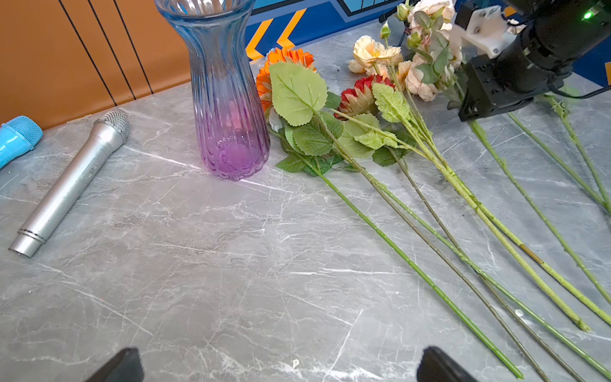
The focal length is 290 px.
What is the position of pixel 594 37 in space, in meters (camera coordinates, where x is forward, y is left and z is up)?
(0.300, -0.269, 0.134)

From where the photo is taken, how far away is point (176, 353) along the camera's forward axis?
0.959 ft

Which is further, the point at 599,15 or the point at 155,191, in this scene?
the point at 155,191

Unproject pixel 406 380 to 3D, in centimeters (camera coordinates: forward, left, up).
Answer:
(29.1, -9.7, -17.3)

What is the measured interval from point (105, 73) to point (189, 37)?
0.355 metres

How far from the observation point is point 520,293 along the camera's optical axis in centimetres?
34.3

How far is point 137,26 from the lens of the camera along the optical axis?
495mm

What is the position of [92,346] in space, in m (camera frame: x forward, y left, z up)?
(0.291, 0.229, -0.156)

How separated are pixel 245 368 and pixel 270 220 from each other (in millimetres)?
166

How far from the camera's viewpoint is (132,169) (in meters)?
0.436

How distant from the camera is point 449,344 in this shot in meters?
0.311

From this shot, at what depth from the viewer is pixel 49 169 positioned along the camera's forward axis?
43.0 centimetres

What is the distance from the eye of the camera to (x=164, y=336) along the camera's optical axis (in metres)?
0.300

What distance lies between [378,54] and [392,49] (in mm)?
20

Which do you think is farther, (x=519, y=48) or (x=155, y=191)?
(x=155, y=191)

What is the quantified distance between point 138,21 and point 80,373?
504 millimetres

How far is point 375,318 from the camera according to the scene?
1.060 feet

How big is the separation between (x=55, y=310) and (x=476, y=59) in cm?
58.8

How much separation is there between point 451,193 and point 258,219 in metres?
0.269

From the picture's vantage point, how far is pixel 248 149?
39.2 cm

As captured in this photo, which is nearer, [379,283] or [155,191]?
[379,283]
